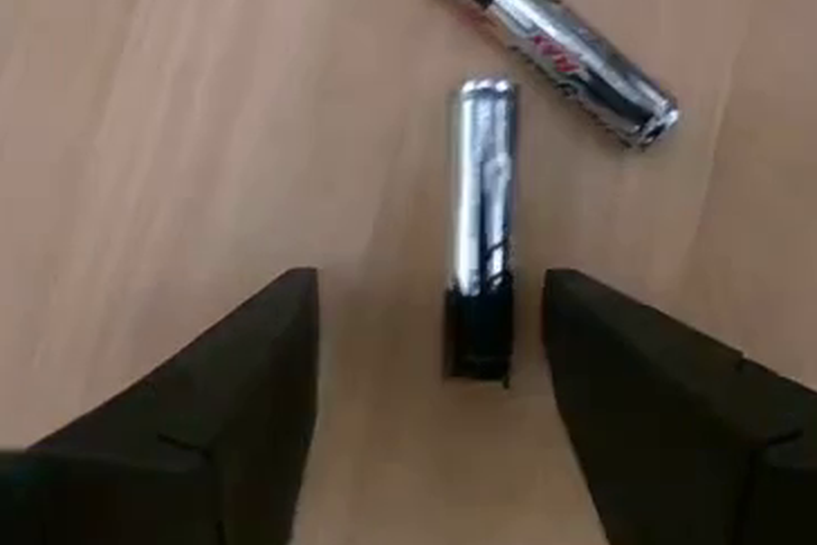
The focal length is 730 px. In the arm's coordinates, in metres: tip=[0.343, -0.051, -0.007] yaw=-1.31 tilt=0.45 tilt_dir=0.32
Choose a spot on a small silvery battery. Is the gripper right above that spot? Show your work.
Small silvery battery: at (485, 216)
Going straight down, the gripper lands at: (445, 304)
Gap right in the image: about 0.006 m
Gap up in the image: about 0.013 m
Image right, in the arm's axes = (cos(yaw), sin(yaw)) = (cos(-1.31), sin(-1.31)) = (0.258, -0.966)
Image up, in the arm's axes = (-sin(yaw), cos(yaw)) = (0.966, 0.258)
Move = gap right * image right + gap up * image up = 0.006 * (0.258, -0.966) + 0.013 * (0.966, 0.258) = (0.014, -0.002) m
Goal = tip + move = (0.343, -0.051) + (0.014, -0.002) = (0.357, -0.053) m
Distance to move = sqrt(0.014^2 + (-0.002)^2) = 0.014 m
Lined up (within 0.02 m)? 0.014 < 0.02, so yes
